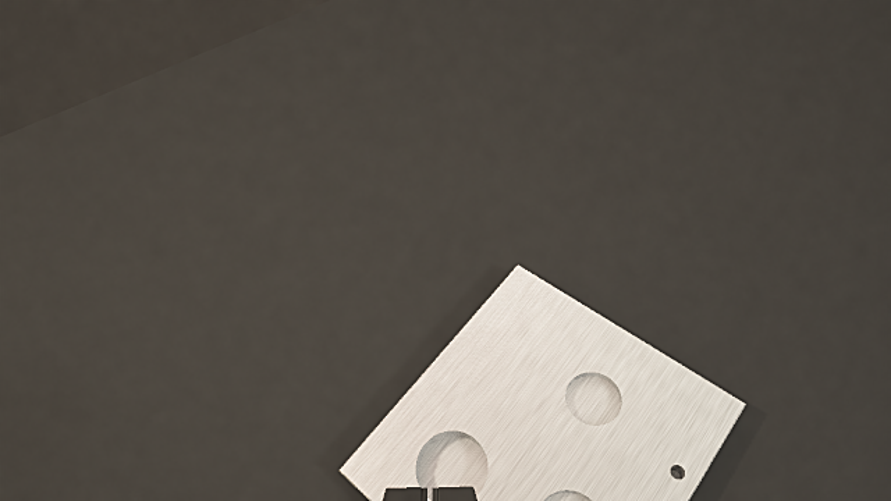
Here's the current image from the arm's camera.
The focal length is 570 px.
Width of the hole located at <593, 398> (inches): 1in
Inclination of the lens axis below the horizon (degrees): 55°
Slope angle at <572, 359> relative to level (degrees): 0°
